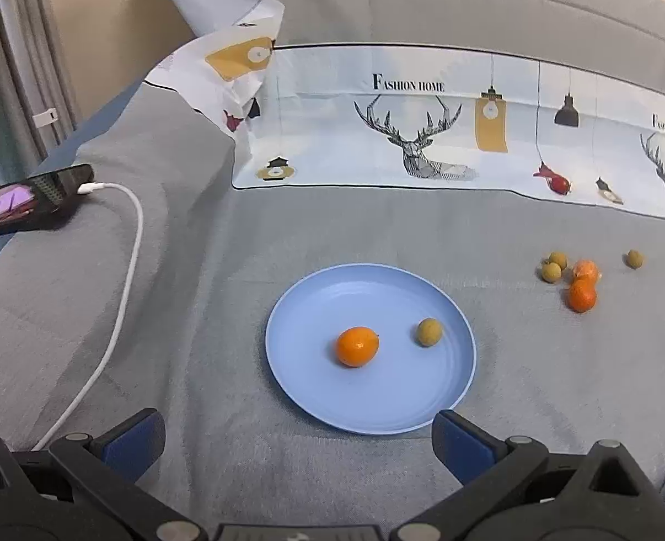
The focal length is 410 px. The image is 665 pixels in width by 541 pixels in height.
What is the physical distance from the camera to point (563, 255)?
46.5cm

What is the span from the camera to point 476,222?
534 millimetres

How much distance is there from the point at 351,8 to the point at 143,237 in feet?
1.685

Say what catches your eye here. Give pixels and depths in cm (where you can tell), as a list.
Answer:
- white charging cable [120,321]
- phone [21,205]: 26.1 cm
- small greenish-brown fruit [429,332]: 37.3 cm
- orange fruit [357,346]: 34.8 cm
- blue plate [385,409]: 32.8 cm

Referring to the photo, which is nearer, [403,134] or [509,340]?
[509,340]

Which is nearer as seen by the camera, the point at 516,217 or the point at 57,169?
the point at 57,169

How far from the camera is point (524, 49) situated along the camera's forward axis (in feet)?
1.931

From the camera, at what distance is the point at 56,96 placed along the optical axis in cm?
72.6

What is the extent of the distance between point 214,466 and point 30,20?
0.937 m

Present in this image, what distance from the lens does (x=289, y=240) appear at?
19.53 inches

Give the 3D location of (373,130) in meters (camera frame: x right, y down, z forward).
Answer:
(0.072, -0.243, 0.680)

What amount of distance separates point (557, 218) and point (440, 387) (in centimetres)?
37.3

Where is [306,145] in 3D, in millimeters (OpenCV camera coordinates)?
(-41, -212, 672)

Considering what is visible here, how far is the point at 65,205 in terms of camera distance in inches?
10.13

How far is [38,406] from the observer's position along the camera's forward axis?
179 mm

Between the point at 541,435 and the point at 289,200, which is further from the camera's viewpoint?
the point at 289,200

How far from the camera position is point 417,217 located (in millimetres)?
537

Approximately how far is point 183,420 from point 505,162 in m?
0.631
